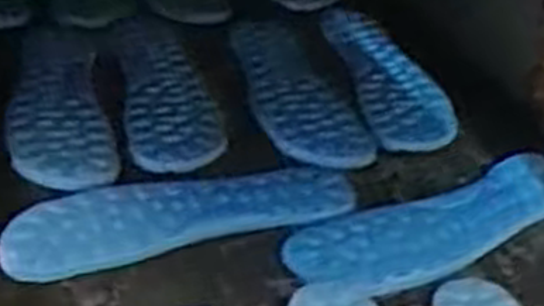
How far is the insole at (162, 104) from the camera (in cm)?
96.7
